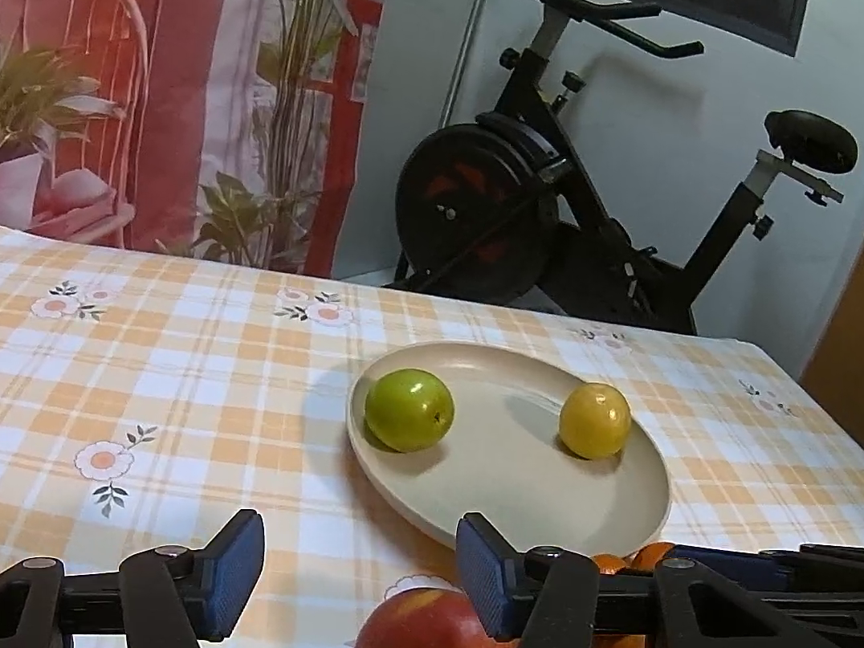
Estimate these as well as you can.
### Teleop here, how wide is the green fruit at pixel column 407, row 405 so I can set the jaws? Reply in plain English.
46 millimeters wide.

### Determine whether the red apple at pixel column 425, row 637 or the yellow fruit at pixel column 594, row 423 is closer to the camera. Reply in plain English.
Should be the red apple.

